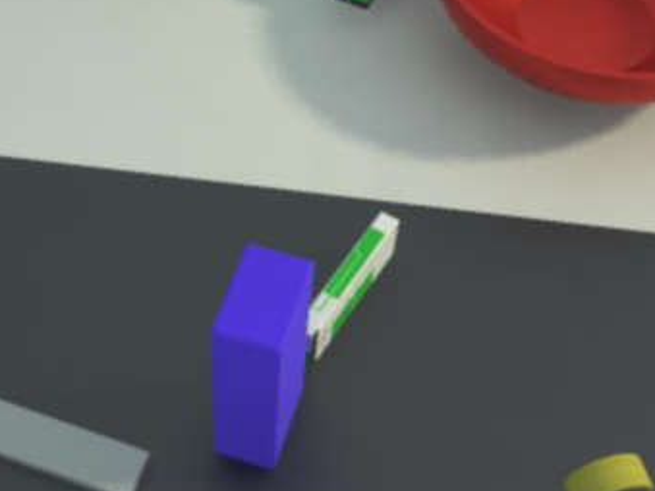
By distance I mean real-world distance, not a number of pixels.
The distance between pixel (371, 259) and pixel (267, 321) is 4.5 inches.
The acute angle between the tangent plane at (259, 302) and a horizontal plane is 0°.
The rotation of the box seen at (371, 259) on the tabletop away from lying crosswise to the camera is 59°.
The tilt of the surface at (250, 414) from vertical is 0°.
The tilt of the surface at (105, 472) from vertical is 90°.
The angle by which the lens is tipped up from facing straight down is 35°.
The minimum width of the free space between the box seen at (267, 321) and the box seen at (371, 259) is 0.4 inches.
